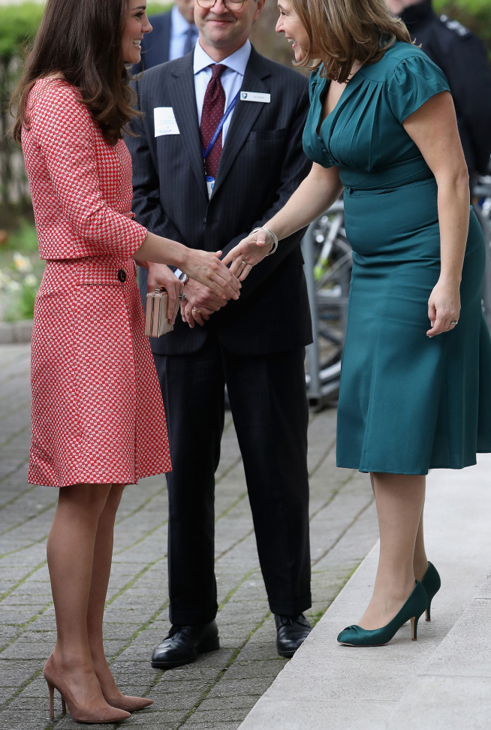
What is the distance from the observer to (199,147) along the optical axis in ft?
25.1

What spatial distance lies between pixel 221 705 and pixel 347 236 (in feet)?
4.53

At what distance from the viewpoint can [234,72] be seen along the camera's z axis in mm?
7789

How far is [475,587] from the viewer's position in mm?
8331

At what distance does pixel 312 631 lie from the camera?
7.55 meters

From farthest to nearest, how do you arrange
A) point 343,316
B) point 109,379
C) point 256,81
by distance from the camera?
point 343,316 → point 256,81 → point 109,379

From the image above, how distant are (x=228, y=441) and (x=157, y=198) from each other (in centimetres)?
615

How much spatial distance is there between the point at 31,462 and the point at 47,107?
40.6 inches

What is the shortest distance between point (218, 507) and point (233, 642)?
351cm

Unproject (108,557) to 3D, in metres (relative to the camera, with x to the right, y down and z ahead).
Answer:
(-0.37, 0.53, 6.84)

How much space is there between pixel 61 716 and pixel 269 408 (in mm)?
1393

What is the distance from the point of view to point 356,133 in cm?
679

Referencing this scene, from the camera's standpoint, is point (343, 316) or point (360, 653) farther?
point (343, 316)

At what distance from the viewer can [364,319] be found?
7.07 m

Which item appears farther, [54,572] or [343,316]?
[343,316]

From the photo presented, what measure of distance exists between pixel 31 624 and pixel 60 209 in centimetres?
238

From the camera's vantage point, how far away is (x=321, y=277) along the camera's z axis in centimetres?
1569

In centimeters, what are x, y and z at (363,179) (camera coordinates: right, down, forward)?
(33, -52, 698)

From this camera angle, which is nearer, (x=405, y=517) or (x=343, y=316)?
(x=405, y=517)

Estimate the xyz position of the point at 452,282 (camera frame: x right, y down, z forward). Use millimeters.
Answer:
(555, -222, 6704)

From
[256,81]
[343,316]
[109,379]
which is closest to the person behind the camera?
[109,379]

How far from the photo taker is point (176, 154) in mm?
7685

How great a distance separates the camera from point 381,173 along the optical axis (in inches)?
272
